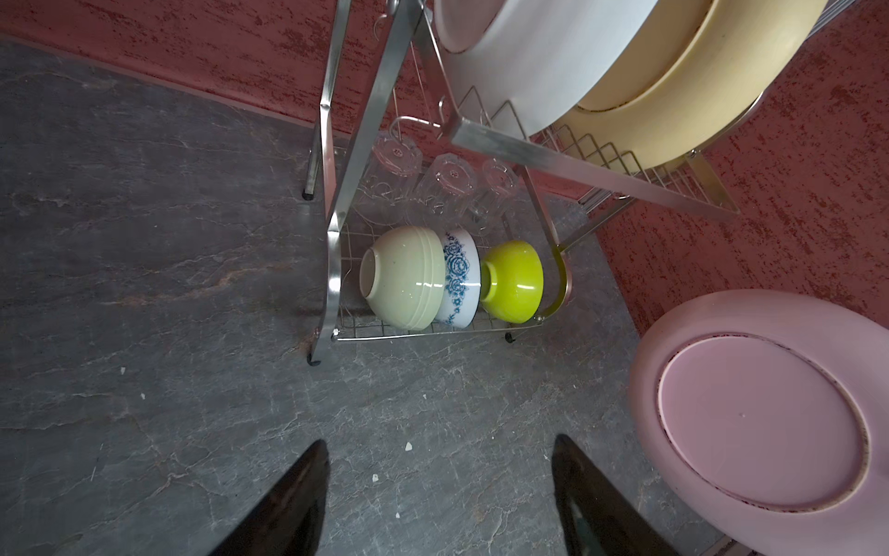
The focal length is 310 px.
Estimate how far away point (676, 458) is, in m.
0.278
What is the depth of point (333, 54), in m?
0.307
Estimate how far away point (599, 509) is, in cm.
6.8
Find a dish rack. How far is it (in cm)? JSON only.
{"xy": [637, 184], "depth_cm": 19.0}
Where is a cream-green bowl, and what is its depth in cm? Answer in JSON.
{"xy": [403, 265], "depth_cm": 31.5}
